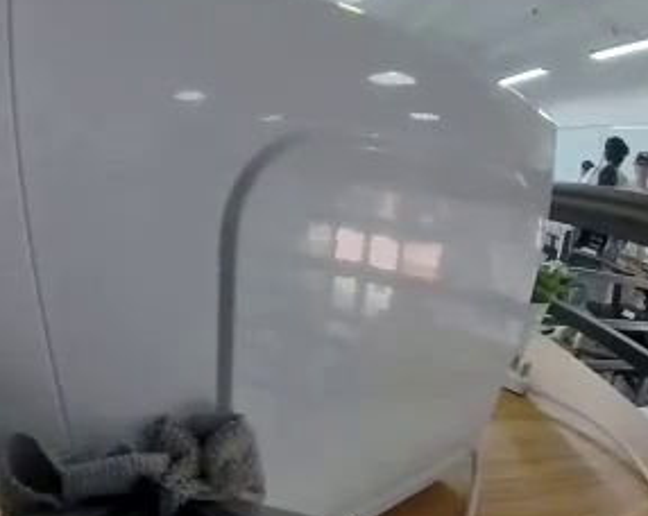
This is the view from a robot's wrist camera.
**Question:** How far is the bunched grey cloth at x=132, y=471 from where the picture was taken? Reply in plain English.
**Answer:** About 7.3 cm.

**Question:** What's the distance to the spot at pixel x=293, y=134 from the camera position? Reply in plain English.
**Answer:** 10.8 cm, roughly.

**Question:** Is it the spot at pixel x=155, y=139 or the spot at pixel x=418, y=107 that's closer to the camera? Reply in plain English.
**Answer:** Looks like the spot at pixel x=155, y=139.

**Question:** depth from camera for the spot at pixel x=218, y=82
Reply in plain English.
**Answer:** Estimated at 8.9 cm.

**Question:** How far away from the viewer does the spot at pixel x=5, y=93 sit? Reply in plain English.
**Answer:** Its depth is about 5.4 cm.

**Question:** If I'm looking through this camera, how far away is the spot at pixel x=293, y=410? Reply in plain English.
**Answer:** The spot at pixel x=293, y=410 sits about 12.2 cm away.

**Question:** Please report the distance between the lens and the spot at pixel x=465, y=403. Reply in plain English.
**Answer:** Around 21.8 cm.

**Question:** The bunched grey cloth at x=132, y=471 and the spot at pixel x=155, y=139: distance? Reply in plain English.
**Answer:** I get 9.3 cm.

